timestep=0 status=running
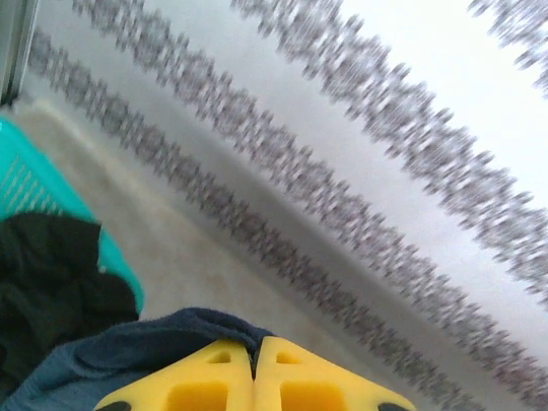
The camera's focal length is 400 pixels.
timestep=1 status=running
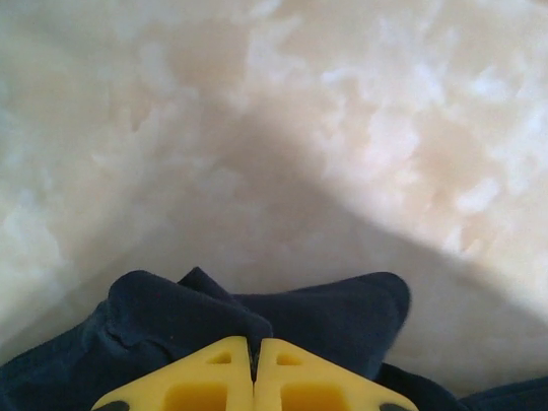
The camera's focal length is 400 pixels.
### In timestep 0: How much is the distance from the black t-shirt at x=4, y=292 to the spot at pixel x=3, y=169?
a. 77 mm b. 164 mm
b. 164 mm

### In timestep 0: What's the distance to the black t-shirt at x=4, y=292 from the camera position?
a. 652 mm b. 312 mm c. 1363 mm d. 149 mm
b. 312 mm

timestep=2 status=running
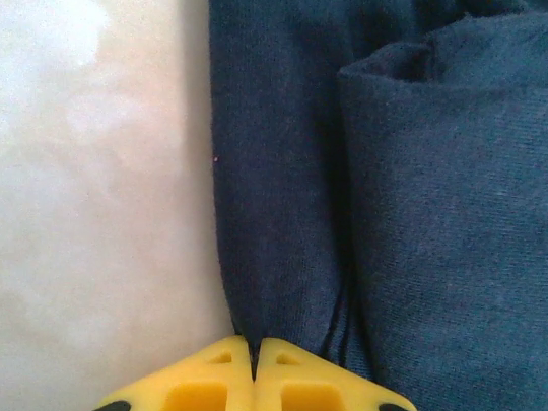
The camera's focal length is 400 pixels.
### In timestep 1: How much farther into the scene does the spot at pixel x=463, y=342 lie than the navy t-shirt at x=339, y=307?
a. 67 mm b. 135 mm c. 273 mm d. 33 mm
d. 33 mm

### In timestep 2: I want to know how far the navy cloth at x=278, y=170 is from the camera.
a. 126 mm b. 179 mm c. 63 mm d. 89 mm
d. 89 mm

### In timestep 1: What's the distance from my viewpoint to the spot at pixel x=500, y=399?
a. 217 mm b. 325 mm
a. 217 mm

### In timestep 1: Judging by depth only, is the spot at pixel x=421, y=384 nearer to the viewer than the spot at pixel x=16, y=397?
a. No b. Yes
a. No

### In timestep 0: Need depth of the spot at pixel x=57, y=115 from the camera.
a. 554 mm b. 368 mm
a. 554 mm

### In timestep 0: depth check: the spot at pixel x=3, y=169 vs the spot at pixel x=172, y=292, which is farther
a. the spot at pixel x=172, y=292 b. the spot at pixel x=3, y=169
a. the spot at pixel x=172, y=292

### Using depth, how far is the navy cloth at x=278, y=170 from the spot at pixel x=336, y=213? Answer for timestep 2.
17 mm

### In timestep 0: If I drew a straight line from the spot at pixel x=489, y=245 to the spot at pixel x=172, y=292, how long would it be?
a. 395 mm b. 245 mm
a. 395 mm

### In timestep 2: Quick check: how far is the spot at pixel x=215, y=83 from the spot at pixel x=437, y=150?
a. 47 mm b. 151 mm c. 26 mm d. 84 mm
a. 47 mm

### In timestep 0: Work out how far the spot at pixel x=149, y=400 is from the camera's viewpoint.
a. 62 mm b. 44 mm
a. 62 mm

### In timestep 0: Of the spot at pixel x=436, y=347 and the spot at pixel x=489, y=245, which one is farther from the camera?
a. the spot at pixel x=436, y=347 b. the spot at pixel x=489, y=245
a. the spot at pixel x=436, y=347

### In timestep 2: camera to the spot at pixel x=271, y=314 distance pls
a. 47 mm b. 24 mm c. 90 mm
c. 90 mm

